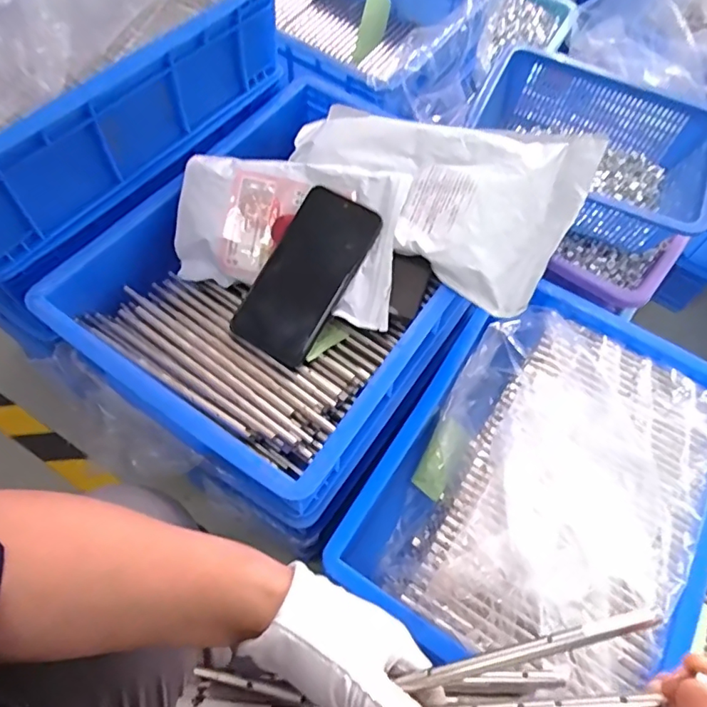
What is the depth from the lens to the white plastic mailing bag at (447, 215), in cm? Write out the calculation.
Edge pixels: (301, 127), (546, 267)
Actual span across the line of sight ≈ 27.6 cm
Span in pixels = √((546 − 301)² + (267 − 127)²) = 282 px
Focal length ≈ 510 px
Depth = focal length × actual span ÷ span in pixels = 510 × 27.6 ÷ 282 = 49.9 cm
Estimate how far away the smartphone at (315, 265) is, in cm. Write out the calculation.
Edge pixels: (352, 200), (261, 350)
Actual span across the line of sight ≈ 16.1 cm
Span in pixels = √((352 − 261)² + (350 − 200)²) = 175 px
Depth = focal length × actual span ÷ span in pixels = 510 × 16.1 ÷ 175 = 46.9 cm
